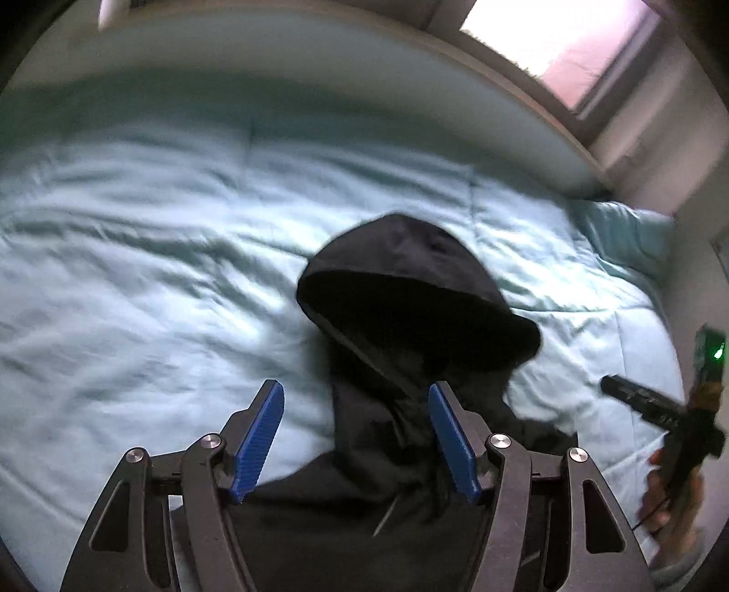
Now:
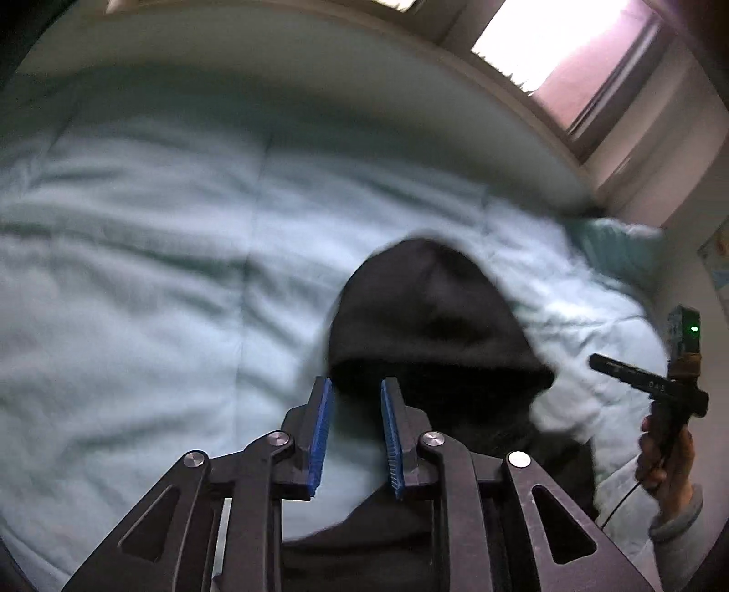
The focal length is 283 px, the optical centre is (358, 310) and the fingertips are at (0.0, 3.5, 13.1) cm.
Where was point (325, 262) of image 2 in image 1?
[298, 242]
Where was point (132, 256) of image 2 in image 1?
[126, 246]
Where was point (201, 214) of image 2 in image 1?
[187, 206]
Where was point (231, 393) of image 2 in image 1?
[203, 357]
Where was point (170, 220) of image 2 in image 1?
[160, 213]
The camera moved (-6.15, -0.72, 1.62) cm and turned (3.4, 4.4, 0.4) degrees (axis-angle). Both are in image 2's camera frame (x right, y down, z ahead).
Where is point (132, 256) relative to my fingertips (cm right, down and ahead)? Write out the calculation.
Match in image 1: (126, 246)
Lens distortion: too large to triangulate
Depth ≈ 19.8 cm
Right of the camera ≈ -21.3 cm
Down from the camera ≈ -5.1 cm
Offset = (right, down, depth) − fingertips = (-21.3, -5.1, 19.8) − (0.0, 3.5, 13.1) = (-21.3, -8.6, 6.7) cm
Between the fingers? no
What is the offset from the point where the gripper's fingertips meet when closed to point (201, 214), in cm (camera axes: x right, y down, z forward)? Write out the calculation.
Match in image 1: (187, 206)
Lens distortion: too large to triangulate
Depth ≈ 25.0 cm
Right of the camera ≈ -16.5 cm
Down from the camera ≈ -10.0 cm
Offset = (right, down, depth) − fingertips = (-16.5, -10.0, 25.0) − (0.0, 3.5, 13.1) = (-16.5, -13.5, 11.9) cm
Between the fingers? no
